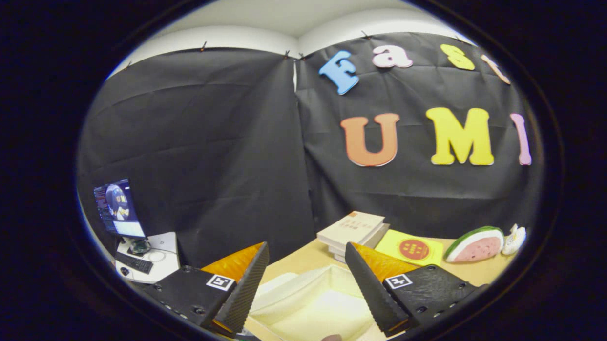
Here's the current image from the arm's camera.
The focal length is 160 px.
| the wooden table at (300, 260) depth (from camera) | 54.5 cm |
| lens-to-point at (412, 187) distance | 63.3 cm |
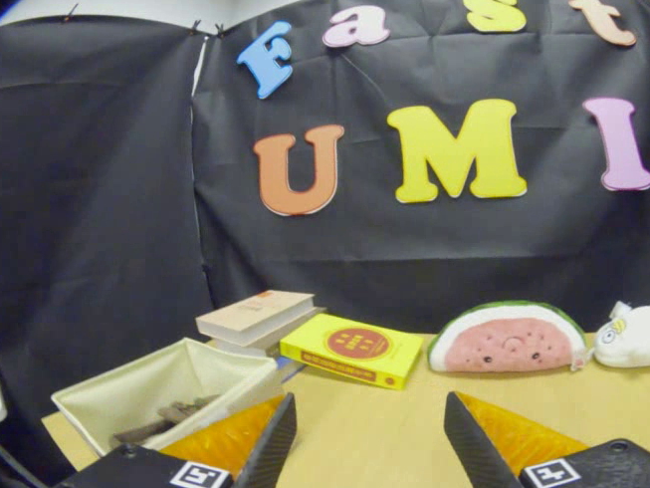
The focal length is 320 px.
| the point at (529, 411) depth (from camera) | 34.1 cm |
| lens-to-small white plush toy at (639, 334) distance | 32.9 cm |
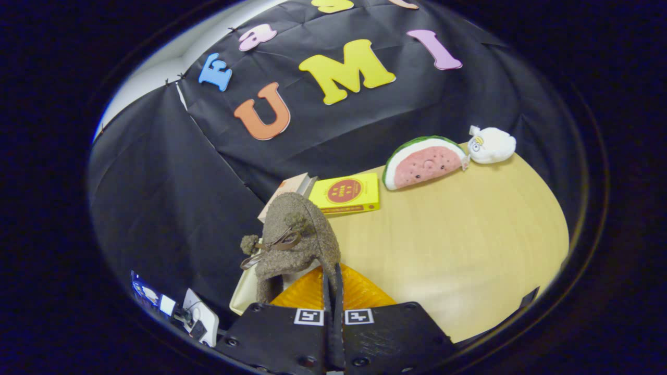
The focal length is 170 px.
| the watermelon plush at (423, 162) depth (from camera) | 47.3 cm |
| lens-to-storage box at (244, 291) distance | 29.8 cm |
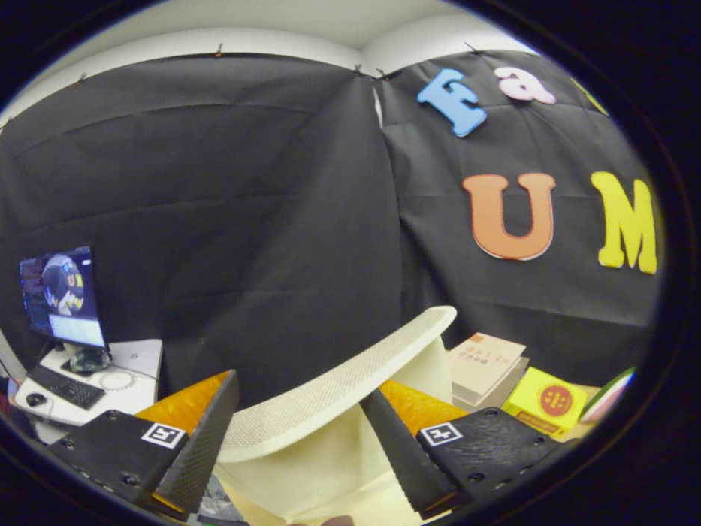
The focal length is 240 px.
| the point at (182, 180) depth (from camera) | 59.3 cm |
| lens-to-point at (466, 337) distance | 78.4 cm |
